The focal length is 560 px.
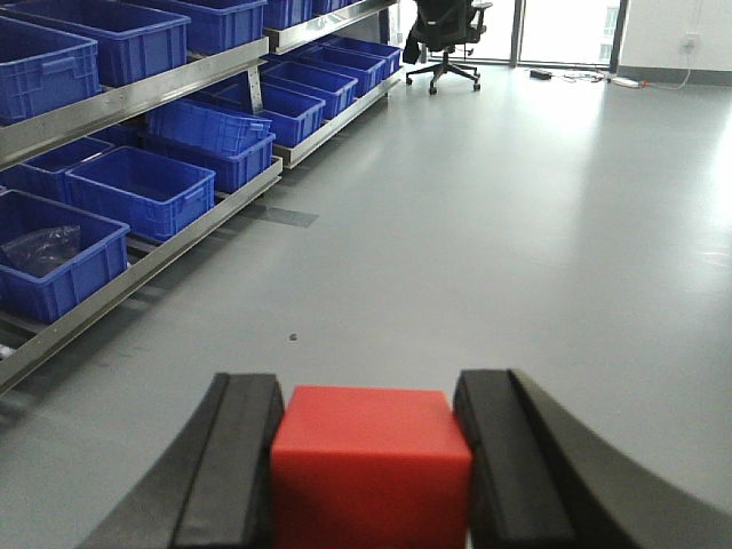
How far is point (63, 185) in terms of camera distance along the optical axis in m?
1.963

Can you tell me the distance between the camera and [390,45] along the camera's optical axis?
153.67 inches

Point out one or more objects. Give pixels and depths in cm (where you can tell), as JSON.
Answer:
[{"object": "red cube", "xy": [373, 464], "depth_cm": 9.5}, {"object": "gray floor", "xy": [516, 229], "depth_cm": 237.8}, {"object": "clear bag", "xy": [40, 245]}]

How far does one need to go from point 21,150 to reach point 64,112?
160 mm

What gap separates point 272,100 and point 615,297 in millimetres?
1923

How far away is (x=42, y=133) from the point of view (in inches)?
56.22

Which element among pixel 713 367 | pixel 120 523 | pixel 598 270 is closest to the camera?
pixel 120 523

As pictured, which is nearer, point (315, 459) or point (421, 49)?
point (315, 459)

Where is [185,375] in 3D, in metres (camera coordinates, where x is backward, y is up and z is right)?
(-1.686, -0.352, -0.526)

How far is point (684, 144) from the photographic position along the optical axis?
3116 mm

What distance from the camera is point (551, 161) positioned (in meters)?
3.001

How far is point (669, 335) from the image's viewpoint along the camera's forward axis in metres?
1.750

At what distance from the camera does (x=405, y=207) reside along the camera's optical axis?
261.0 cm

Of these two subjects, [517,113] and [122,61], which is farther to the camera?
[517,113]

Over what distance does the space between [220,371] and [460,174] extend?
1.714 meters

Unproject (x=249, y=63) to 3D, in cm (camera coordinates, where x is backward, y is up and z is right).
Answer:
(-229.5, 77.7, -45.9)

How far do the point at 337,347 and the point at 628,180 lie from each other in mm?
1794

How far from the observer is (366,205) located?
104.49 inches
